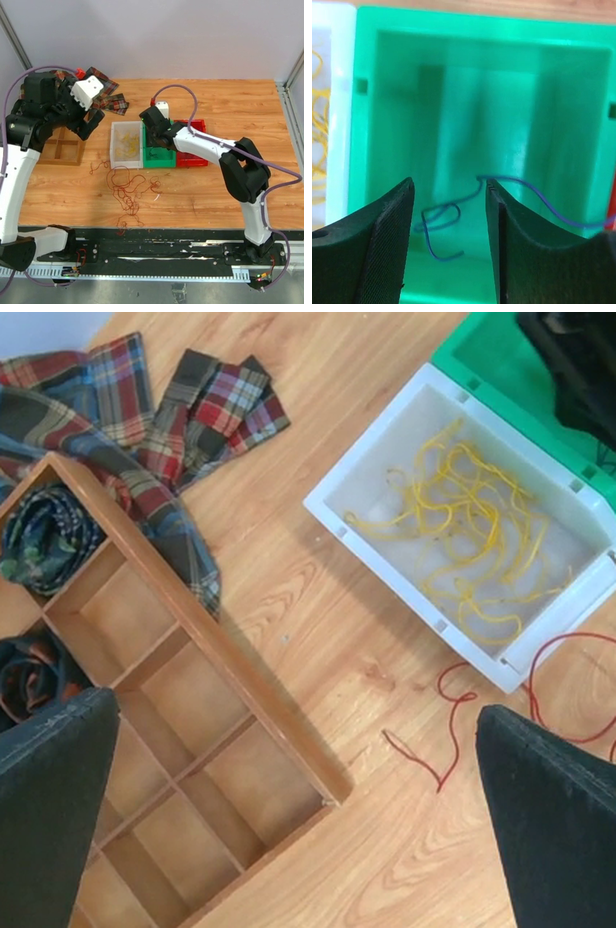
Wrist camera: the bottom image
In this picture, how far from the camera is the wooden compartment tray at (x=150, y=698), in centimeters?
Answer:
50.6
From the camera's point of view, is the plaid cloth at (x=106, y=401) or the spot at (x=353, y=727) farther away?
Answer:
plaid cloth at (x=106, y=401)
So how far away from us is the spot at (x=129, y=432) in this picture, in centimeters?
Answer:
55.2
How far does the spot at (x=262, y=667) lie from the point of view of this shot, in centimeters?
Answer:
50.2
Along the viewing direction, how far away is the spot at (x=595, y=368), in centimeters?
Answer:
29.4
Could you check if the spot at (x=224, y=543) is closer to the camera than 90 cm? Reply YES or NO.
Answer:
YES.
